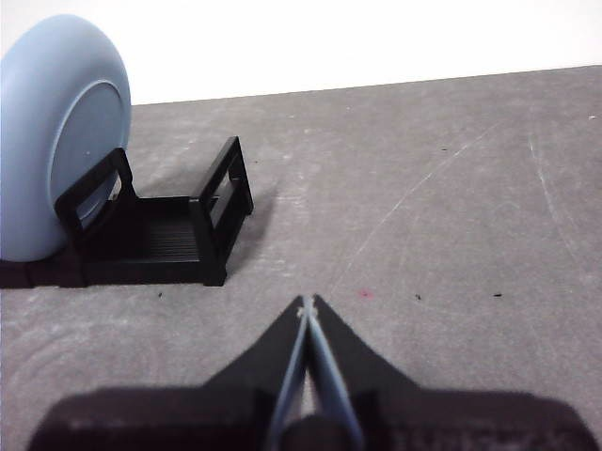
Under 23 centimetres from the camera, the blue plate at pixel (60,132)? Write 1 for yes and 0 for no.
0

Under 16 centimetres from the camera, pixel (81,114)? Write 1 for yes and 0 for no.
0

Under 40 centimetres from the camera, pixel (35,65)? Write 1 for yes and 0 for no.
1

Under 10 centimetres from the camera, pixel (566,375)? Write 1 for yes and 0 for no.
0

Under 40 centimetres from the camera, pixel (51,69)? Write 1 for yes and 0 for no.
1

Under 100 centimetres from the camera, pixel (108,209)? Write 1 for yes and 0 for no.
1

